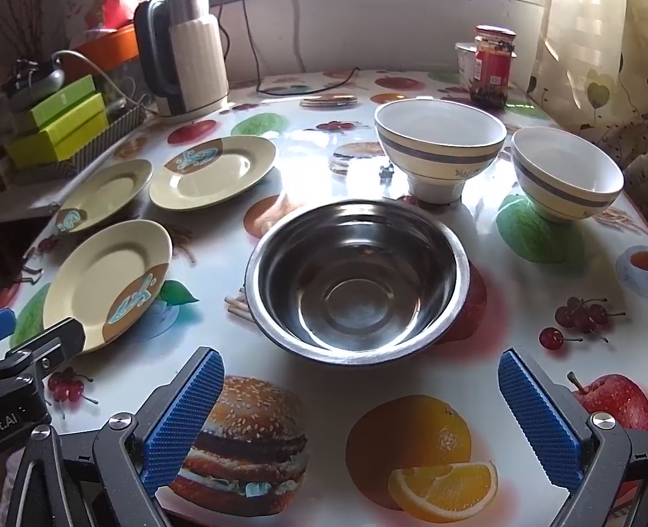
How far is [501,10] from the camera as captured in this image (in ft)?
1.59

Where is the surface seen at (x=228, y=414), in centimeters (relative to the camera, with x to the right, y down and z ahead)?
(-5.7, 8.6, 17.1)

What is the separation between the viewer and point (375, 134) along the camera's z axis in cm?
38.6

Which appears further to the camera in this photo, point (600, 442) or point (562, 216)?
point (562, 216)

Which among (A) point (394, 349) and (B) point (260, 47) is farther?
(B) point (260, 47)

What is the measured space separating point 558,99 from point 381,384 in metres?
0.65

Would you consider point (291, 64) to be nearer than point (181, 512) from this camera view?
No

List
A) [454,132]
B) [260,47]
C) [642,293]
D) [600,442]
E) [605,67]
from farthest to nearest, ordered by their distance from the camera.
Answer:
[260,47], [605,67], [454,132], [642,293], [600,442]

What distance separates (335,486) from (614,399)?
175 mm

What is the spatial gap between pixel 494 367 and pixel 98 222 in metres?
0.38

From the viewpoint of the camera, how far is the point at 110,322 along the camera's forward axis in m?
0.22

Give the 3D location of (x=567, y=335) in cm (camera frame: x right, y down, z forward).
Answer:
(16.0, 5.0, 17.2)

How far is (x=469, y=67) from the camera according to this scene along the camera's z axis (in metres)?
0.46

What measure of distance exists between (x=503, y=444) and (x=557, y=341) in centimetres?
8.1

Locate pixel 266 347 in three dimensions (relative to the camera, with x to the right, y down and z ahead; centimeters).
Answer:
(-3.7, 5.3, 20.1)

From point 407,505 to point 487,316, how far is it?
0.13m

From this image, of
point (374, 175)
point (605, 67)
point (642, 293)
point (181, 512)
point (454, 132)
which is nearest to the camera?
point (181, 512)

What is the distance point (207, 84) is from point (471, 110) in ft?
1.46

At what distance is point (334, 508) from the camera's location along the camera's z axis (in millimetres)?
130

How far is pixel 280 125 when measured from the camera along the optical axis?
0.43 m

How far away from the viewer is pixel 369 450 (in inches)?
5.89

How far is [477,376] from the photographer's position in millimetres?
168

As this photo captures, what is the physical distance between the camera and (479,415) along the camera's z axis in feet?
0.50
